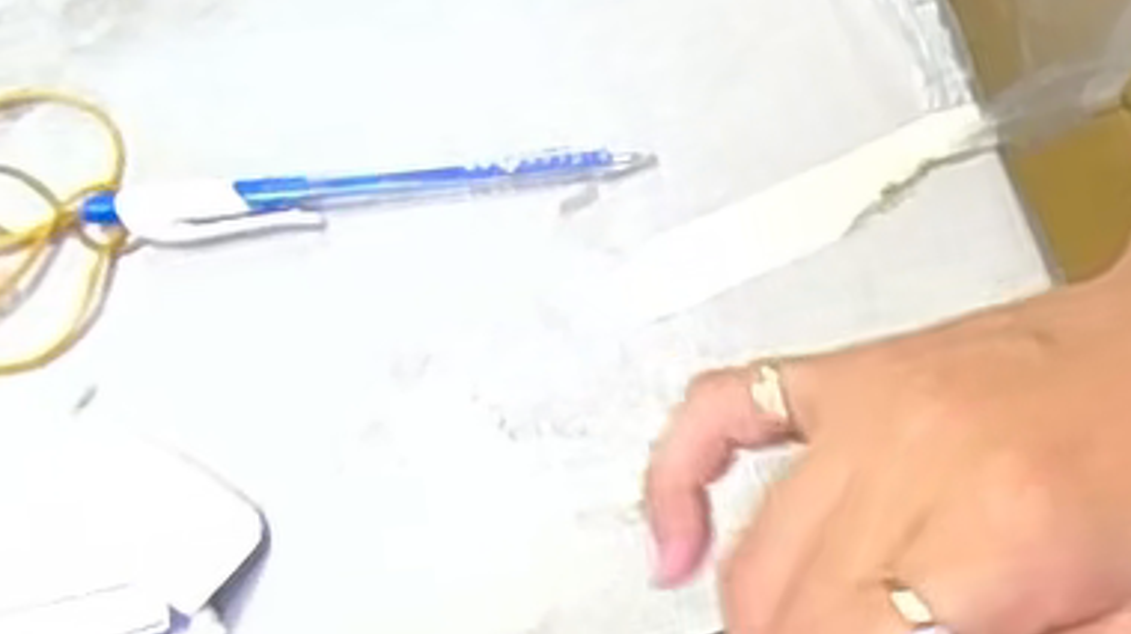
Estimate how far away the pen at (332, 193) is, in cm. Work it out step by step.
Opposite edges: (83, 225), (649, 168)
Real size across the view ≈ 14.1 cm
Apparent size = √((649 - 83)² + (225 - 168)²) = 569 px
Focal length ≈ 1710 px
Distance from the camera = focal length × real size / apparent size = 1710 × 14.1 / 569 = 42.4 cm
